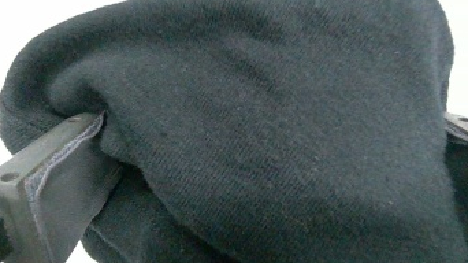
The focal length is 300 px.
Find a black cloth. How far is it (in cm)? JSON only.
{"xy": [273, 128], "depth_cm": 6.3}
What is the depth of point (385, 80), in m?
0.069
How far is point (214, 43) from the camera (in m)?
0.071
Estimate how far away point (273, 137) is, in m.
0.063
